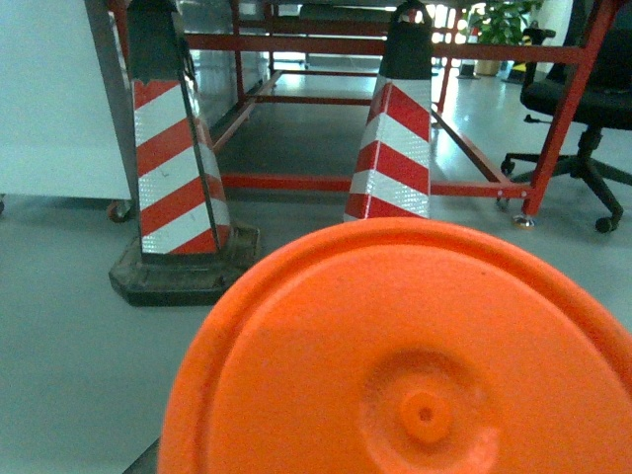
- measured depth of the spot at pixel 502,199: 162.2 centimetres
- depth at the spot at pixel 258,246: 113.4 centimetres
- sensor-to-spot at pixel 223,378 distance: 7.6 centimetres
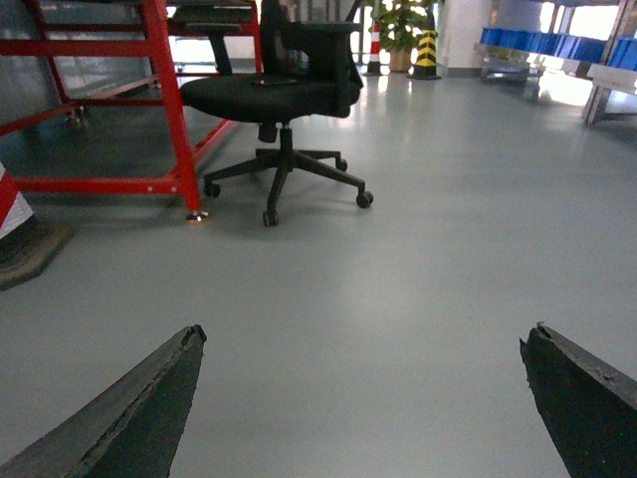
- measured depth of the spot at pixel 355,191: 167.6 centimetres
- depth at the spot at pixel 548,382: 8.8 centimetres
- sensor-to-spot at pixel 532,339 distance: 9.6 centimetres
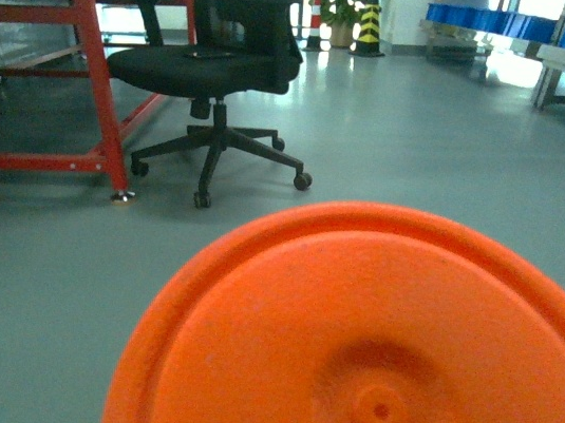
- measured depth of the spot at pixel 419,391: 8.4 centimetres
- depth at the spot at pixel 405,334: 8.6 centimetres
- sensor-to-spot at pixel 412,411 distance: 8.2 centimetres
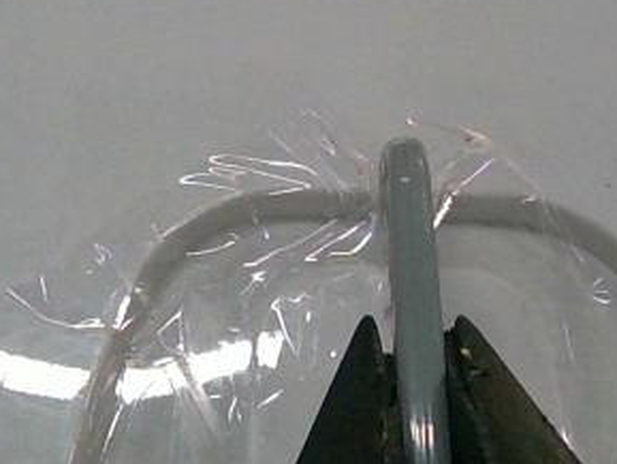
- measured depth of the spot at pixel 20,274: 13.7 centimetres
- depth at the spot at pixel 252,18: 16.7 centimetres
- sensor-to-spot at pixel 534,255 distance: 14.0 centimetres
